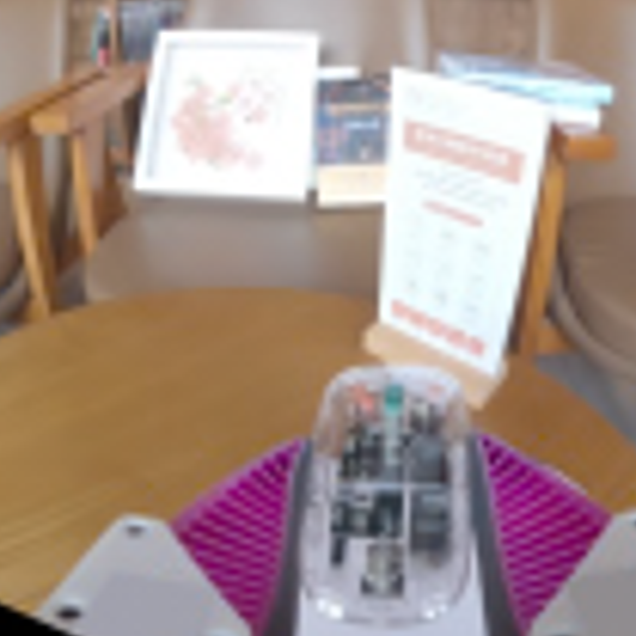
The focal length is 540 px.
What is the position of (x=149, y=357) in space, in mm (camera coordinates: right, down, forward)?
(-137, 35, 422)

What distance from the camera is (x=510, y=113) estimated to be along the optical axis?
26.4 centimetres

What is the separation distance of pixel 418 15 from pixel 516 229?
0.70 metres

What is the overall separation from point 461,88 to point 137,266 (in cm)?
54.5

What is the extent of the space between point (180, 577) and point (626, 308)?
670 millimetres

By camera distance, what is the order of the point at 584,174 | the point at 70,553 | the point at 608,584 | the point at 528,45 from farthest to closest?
1. the point at 584,174
2. the point at 528,45
3. the point at 70,553
4. the point at 608,584

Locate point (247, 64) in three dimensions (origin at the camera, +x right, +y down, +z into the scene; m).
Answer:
(-0.130, -0.422, 0.831)

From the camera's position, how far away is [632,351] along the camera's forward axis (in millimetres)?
610

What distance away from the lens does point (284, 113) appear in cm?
84.2

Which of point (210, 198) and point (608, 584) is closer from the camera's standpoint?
point (608, 584)

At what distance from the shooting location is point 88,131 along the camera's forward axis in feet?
2.40

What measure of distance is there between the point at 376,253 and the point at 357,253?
0.03m

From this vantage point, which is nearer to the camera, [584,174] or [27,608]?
[27,608]

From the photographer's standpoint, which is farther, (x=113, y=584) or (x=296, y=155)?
(x=296, y=155)

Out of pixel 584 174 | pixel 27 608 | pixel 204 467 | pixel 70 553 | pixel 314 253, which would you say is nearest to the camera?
pixel 27 608

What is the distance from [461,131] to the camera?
0.29m

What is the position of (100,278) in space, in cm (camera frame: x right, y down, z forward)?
(-29.8, -4.5, 68.9)

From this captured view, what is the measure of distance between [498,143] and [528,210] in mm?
43

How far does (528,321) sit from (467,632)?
1.914 feet

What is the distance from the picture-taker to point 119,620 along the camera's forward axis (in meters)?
0.08

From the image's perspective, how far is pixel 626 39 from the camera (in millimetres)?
792

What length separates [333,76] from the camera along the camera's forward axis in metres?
0.83

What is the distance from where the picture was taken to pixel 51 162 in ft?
2.82
